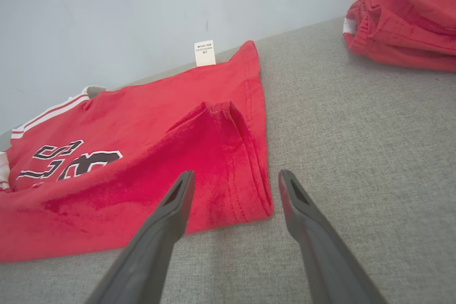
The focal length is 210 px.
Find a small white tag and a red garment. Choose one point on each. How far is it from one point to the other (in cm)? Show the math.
Small white tag: pixel (204, 53), depth ≈ 26.1 cm
Red garment: pixel (107, 152), depth ≈ 20.1 cm
Offset across the image ≈ 14.8 cm
Depth offset = 26.1 - 20.1 = 6.0 cm
Distance = √(offset across the image² + depth offset²) = √(14.8² + 6.0²) = 16.0 cm
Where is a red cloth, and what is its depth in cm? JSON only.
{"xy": [435, 35], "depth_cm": 13.6}
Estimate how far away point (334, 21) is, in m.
0.259
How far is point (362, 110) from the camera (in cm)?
15.3
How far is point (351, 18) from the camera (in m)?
0.206
